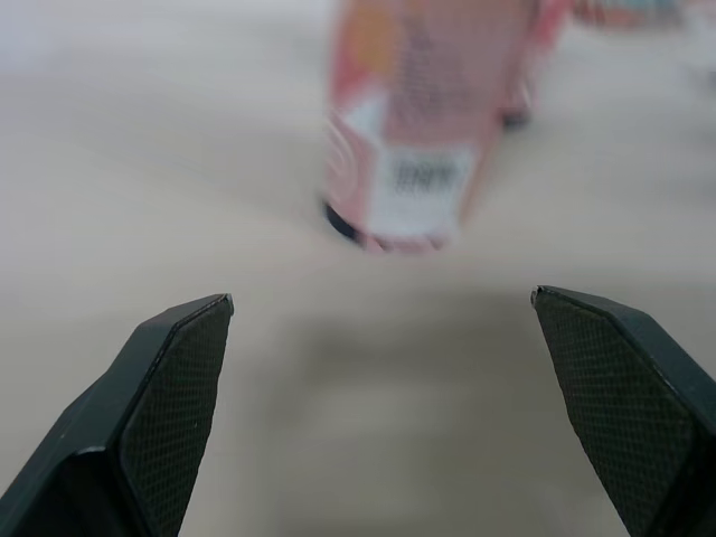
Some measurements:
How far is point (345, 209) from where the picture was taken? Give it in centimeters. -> 17.7cm
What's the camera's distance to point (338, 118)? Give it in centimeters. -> 15.4cm
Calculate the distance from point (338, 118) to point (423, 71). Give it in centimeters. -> 3.7cm
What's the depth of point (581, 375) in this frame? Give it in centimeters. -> 8.4cm
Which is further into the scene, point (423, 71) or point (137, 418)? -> point (423, 71)
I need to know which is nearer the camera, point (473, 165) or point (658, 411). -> point (658, 411)
